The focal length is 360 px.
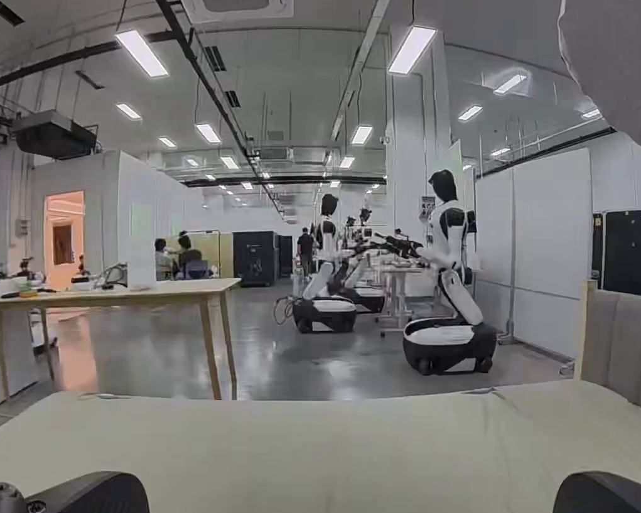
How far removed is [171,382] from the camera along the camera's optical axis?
253.1 centimetres

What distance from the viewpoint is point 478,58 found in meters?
6.340

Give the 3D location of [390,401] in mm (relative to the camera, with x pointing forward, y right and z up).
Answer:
(1052, 221, -459)

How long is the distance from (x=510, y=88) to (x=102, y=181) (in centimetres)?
890.8

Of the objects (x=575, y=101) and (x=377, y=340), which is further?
(x=575, y=101)

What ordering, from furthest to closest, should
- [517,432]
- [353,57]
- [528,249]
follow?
[353,57] > [528,249] > [517,432]

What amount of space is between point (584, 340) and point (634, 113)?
0.919 meters

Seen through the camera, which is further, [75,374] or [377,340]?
[377,340]

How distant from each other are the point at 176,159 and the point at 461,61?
6.990 meters

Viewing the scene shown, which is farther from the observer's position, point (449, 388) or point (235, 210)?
point (235, 210)

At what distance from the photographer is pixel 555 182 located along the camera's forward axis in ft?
8.531

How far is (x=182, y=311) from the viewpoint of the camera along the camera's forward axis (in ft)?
19.186

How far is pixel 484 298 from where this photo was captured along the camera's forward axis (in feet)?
12.322

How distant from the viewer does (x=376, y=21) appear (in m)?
4.371

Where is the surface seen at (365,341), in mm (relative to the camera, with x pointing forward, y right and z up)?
(3599, 458, -876)

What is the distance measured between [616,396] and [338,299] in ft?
10.705

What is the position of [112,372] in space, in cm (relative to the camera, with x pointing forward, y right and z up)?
(268.5, -184.6, -95.0)

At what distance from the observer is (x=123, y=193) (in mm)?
6514

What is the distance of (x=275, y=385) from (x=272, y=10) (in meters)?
3.394

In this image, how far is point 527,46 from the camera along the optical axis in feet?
18.102

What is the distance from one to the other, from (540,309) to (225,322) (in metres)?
2.676

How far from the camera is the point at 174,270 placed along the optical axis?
6.315 metres

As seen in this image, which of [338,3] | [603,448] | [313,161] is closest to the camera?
[603,448]
